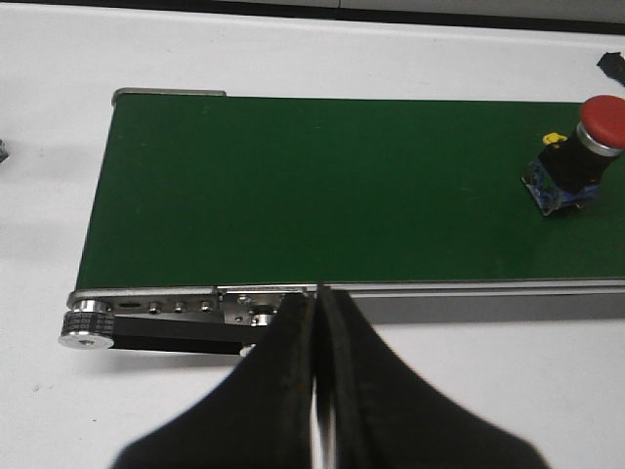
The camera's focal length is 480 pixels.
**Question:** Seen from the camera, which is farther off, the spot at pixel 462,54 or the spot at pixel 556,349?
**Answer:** the spot at pixel 462,54

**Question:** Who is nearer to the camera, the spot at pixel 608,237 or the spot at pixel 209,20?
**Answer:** the spot at pixel 608,237

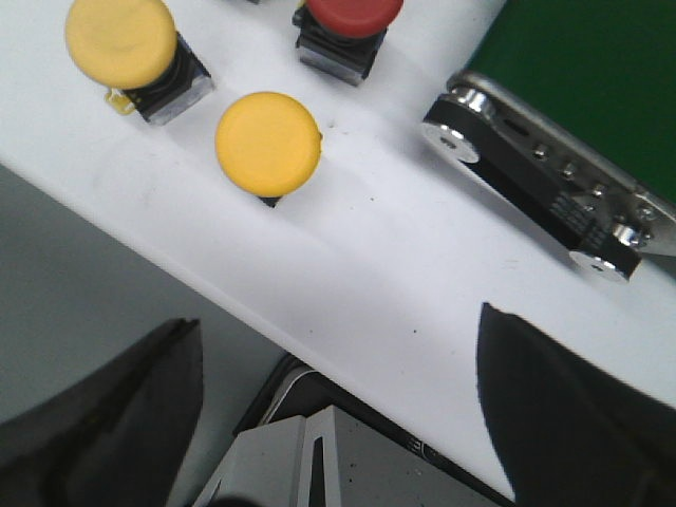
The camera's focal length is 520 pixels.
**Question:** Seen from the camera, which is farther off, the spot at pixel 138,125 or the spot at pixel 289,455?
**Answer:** the spot at pixel 289,455

